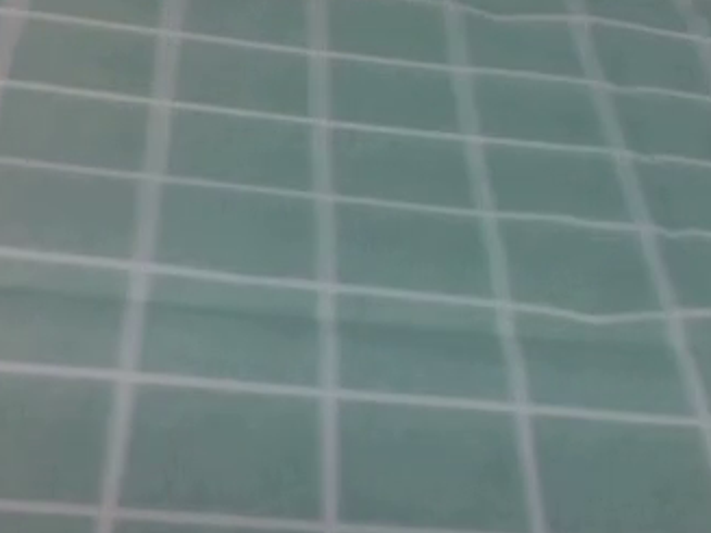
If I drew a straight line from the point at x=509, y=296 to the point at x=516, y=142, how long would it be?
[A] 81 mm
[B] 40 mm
A
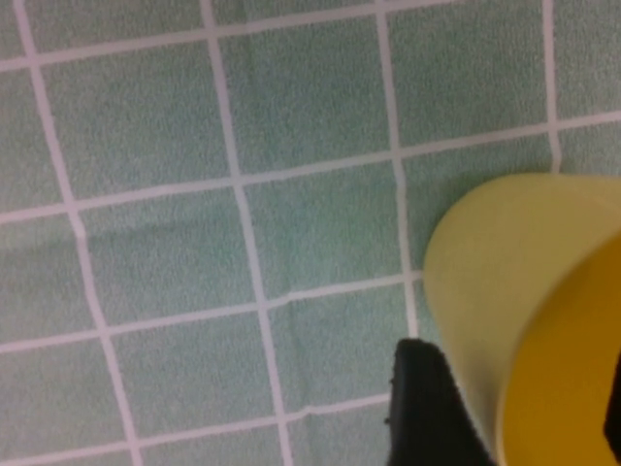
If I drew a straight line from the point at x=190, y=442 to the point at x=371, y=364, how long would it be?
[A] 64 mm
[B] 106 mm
A
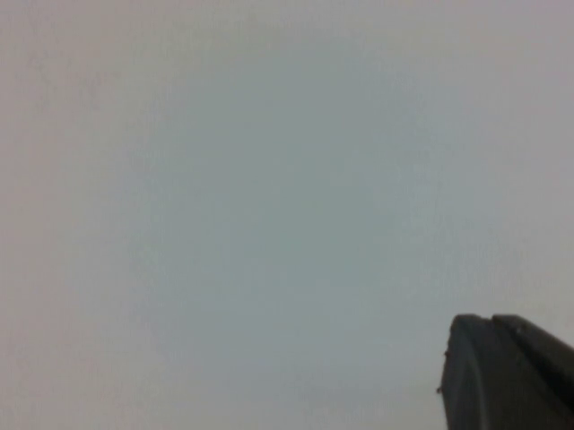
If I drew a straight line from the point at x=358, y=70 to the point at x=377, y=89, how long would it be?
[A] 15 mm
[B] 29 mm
A
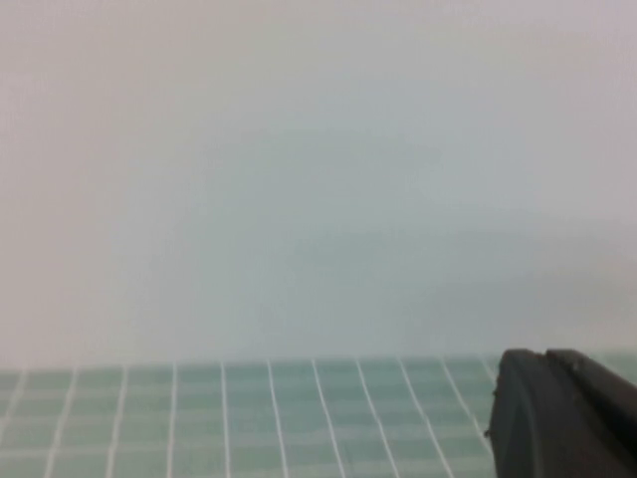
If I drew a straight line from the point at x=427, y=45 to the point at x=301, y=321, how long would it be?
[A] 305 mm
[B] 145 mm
A
